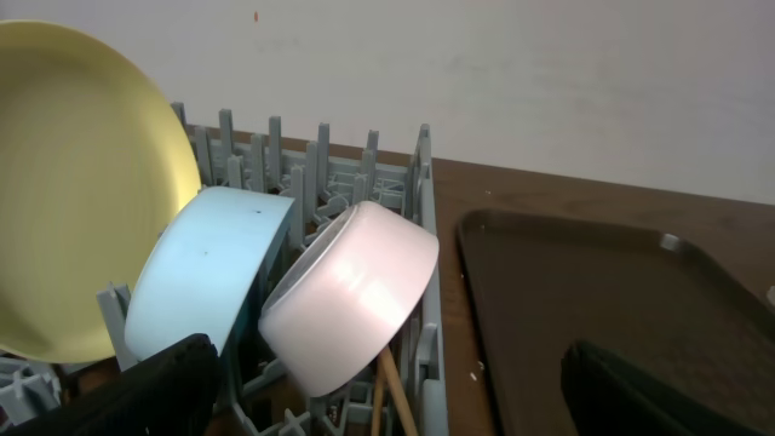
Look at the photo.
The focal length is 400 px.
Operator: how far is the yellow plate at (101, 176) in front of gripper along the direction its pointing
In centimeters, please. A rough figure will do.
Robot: 16 cm
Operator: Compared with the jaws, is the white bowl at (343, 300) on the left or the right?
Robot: left
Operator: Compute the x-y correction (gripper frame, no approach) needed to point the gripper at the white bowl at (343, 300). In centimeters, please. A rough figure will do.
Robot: left 2 cm / down 4 cm
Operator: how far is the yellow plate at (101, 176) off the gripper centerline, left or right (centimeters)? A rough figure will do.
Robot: left 18 cm
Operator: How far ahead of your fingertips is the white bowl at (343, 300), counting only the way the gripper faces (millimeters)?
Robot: 78 mm
